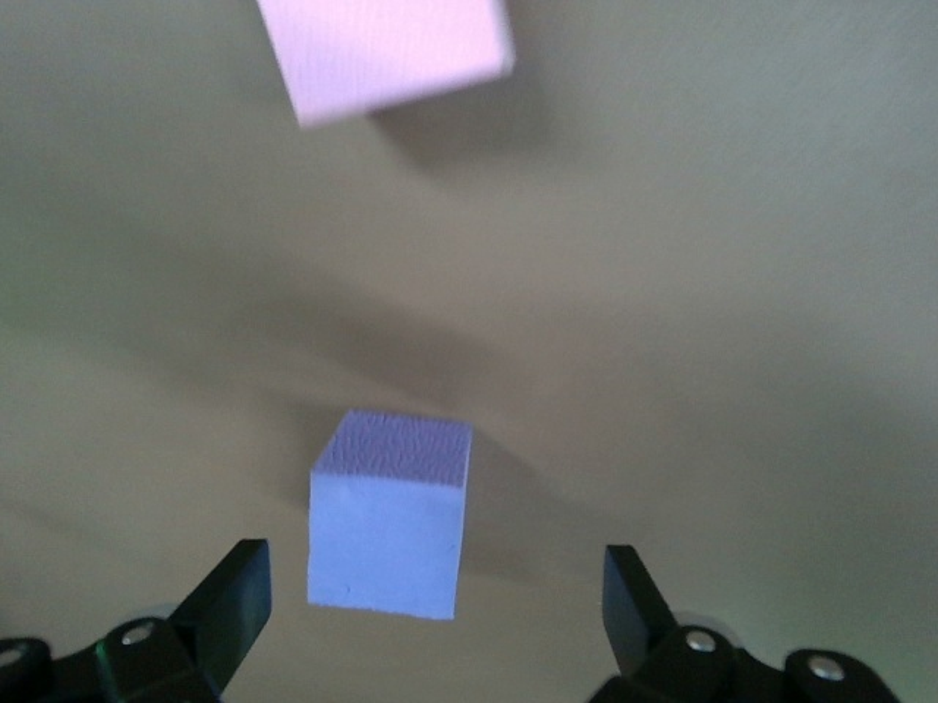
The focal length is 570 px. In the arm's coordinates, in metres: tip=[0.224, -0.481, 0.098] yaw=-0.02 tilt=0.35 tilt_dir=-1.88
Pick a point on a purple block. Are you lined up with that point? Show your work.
Purple block: pixel (389, 475)
Spot straight below the gripper: (474, 399)
Offset right in the image ≈ -0.028 m
Offset up in the image ≈ -0.006 m
Image right, in the arm's axes = (cos(yaw), sin(yaw)) = (cos(-0.02), sin(-0.02)) = (1.000, -0.020)
Image up, in the arm's axes = (-sin(yaw), cos(yaw)) = (0.020, 1.000)
Move = offset right * image right + offset up * image up = -0.028 * (1.000, -0.020) + (-0.006) * (0.020, 1.000) = (-0.028, -0.005) m
Goal = tip + move = (0.224, -0.481) + (-0.028, -0.005) = (0.196, -0.486) m
Distance to move = sqrt((-0.028)^2 + (-0.005)^2) = 0.028 m
Lined up (within 0.02 m)? 0.028 >= 0.02, so no
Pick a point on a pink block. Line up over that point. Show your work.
Pink block: pixel (353, 57)
Spot straight below the gripper: (474, 399)
Offset right in the image ≈ -0.024 m
Offset up in the image ≈ 0.136 m
Image right, in the arm's axes = (cos(yaw), sin(yaw)) = (cos(-0.02), sin(-0.02)) = (1.000, -0.020)
Image up, in the arm's axes = (-sin(yaw), cos(yaw)) = (0.020, 1.000)
Move = offset right * image right + offset up * image up = -0.024 * (1.000, -0.020) + 0.136 * (0.020, 1.000) = (-0.021, 0.136) m
Goal = tip + move = (0.224, -0.481) + (-0.021, 0.136) = (0.203, -0.345) m
Distance to move = sqrt((-0.021)^2 + 0.136^2) = 0.138 m
Lined up before the move (within 0.02 m)? 0.138 >= 0.02, so no
